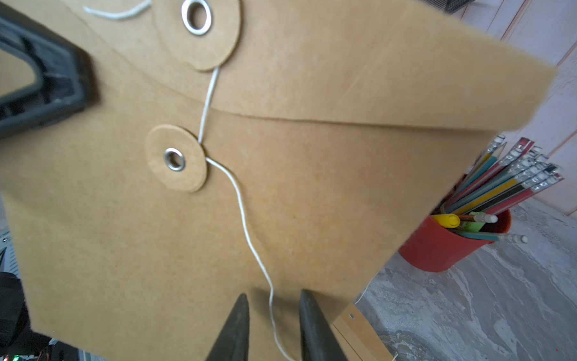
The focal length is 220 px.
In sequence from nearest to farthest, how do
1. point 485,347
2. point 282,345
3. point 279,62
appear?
point 279,62, point 282,345, point 485,347

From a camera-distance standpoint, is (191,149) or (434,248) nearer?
(191,149)

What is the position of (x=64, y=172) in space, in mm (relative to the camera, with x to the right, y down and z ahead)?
(-96, -3, 87)

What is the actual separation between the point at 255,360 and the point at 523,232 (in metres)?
0.472

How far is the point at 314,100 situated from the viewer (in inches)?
2.47

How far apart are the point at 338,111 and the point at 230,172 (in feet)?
0.132

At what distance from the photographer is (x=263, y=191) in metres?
0.076

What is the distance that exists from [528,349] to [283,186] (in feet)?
1.373

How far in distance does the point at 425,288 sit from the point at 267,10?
398 mm

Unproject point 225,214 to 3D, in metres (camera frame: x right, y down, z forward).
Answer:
(-0.025, 0.012, 0.082)

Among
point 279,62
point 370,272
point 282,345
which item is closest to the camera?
point 279,62

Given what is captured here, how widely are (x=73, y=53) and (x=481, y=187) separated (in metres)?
0.355

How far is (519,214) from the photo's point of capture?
1.269 ft

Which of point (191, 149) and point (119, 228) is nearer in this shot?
point (191, 149)

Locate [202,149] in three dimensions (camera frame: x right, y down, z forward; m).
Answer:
(-0.030, -0.010, 0.073)

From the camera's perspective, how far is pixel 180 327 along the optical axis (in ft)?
0.374

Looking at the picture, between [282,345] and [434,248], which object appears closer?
[282,345]

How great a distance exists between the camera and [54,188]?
9.2 cm

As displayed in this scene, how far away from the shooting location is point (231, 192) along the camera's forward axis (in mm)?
78

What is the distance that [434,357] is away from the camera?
287mm

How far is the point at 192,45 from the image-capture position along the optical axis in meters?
0.062

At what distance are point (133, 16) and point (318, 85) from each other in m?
0.058

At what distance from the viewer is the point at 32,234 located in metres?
0.107
